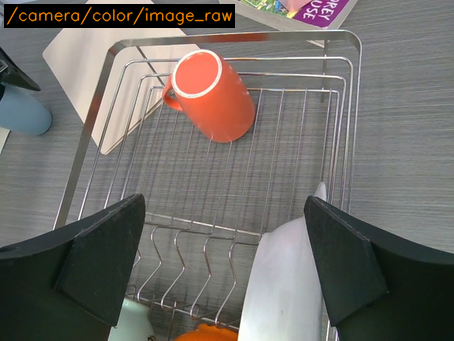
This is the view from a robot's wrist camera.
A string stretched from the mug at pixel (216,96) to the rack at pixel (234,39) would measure 80 mm.
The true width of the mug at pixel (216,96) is 75 mm.
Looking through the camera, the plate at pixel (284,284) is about 163 mm away.
